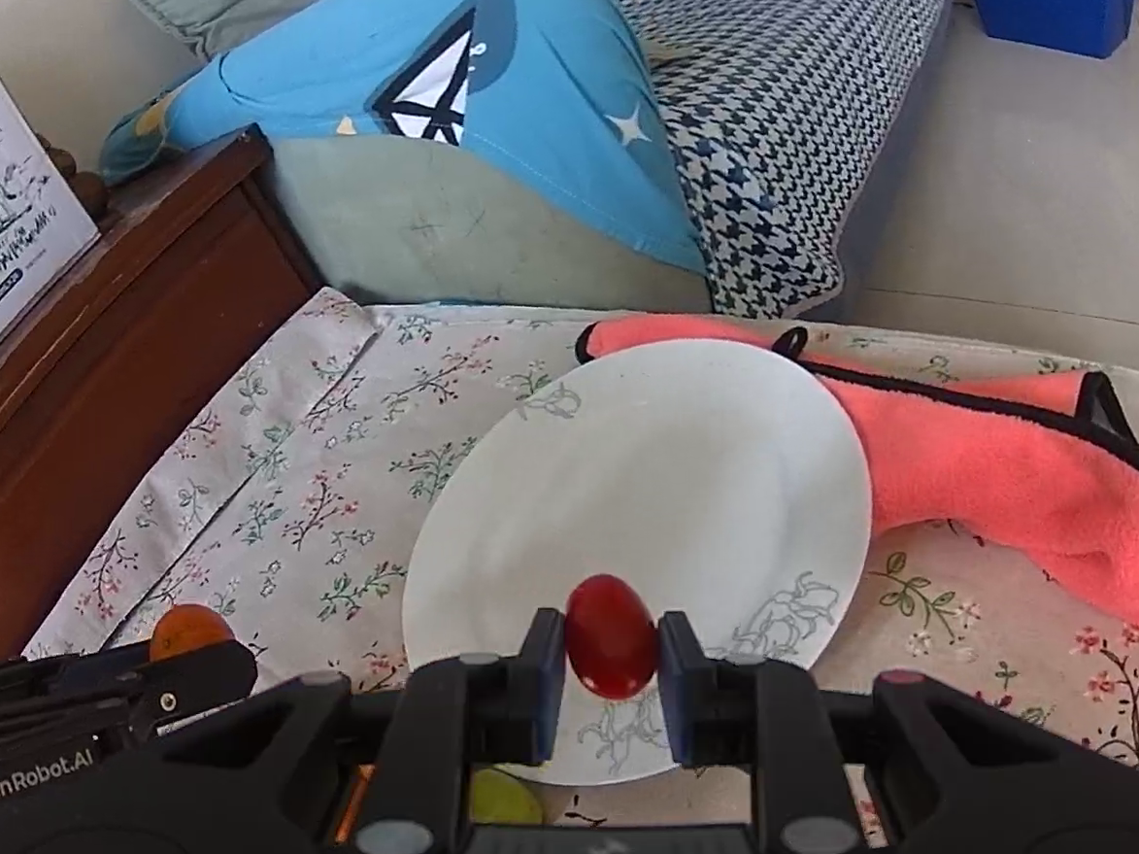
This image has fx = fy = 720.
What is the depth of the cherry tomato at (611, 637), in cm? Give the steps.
Physical span ≈ 2.5 cm
Edges: (611, 575), (611, 700)
Span in pixels = 700 − 575 = 125 px
Depth = focal length × physical span / span in pixels = 720 × 2.5 / 125 = 14.4 cm
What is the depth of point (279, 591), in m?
0.365
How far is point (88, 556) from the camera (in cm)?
40.7
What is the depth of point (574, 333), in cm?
43.6
